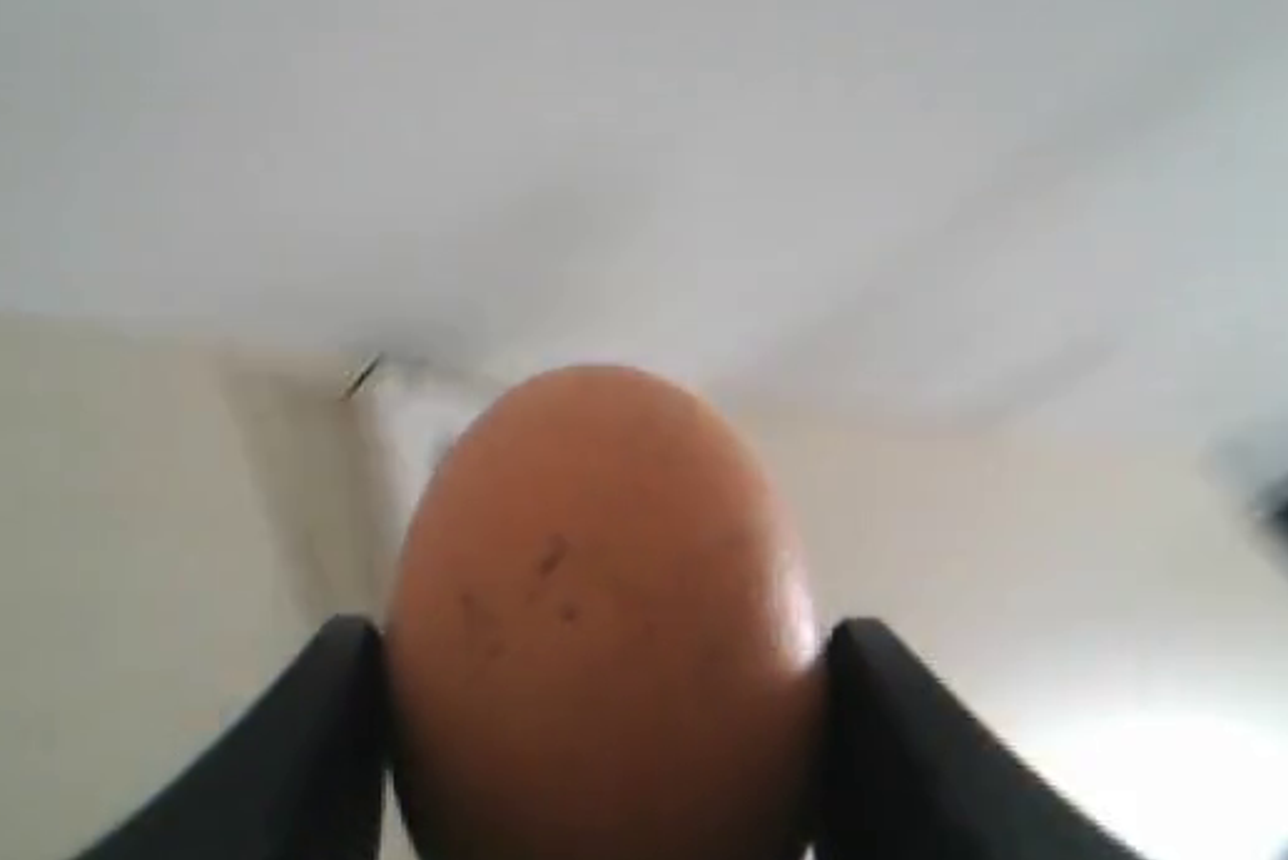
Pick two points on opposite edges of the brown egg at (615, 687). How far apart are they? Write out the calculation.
Actual size ≈ 3.6 cm
Edge pixels: (393, 699), (821, 677)
Size in the image = √((821 - 393)² + (699 - 677)²) = 429 px
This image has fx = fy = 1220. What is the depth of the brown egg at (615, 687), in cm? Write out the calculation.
Depth = focal length · actual size / size in the image = 1220 · 3.6 / 429 = 10.2 cm
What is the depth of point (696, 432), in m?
0.11
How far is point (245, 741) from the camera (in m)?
0.09
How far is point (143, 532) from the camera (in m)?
0.48
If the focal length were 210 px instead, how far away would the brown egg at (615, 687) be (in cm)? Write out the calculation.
Depth = focal length · actual size / size in the image = 210 · 3.6 / 429 = 1.8 cm
